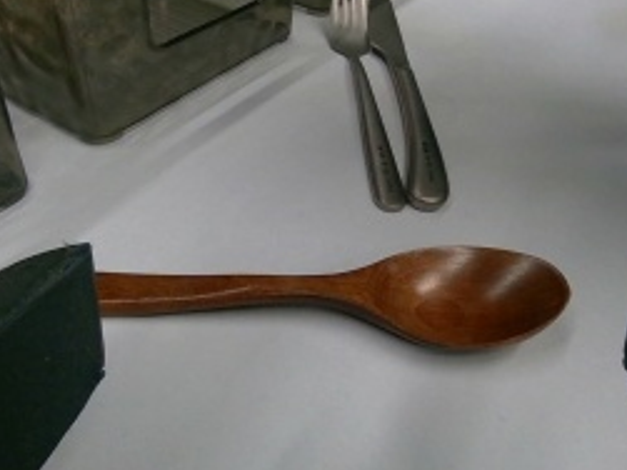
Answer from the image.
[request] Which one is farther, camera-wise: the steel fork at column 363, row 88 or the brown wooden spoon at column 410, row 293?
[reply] steel fork
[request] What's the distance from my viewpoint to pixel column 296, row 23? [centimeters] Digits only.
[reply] 33.6
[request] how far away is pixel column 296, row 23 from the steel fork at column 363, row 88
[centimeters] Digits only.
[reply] 8.6
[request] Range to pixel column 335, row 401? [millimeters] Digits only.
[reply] 162
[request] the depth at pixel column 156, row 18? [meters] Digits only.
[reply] 0.225
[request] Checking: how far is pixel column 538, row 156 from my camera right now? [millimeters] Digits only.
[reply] 263
